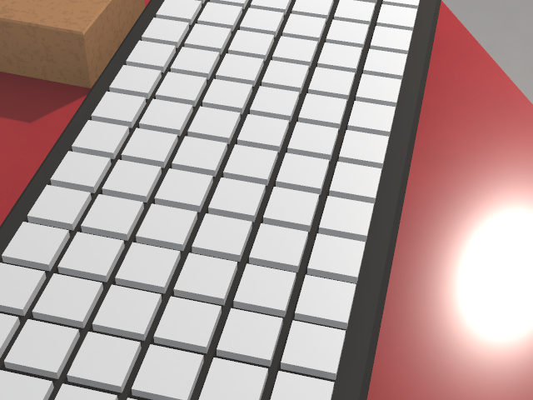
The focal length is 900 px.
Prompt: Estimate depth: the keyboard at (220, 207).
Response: 11.9 inches.

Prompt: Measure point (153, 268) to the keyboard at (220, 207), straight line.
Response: 1.4 inches.

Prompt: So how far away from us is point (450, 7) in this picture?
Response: 80.8 inches.

